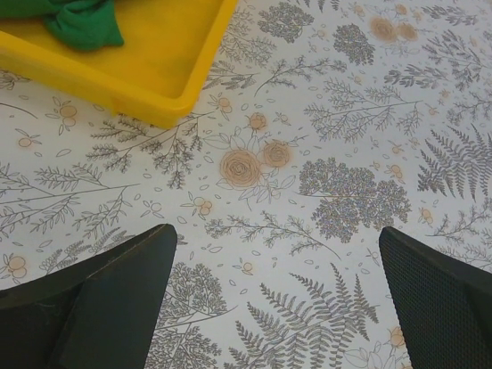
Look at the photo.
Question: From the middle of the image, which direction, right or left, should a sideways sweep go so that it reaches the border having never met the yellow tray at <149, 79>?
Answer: Right

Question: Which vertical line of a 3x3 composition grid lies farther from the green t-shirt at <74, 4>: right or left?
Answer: Right

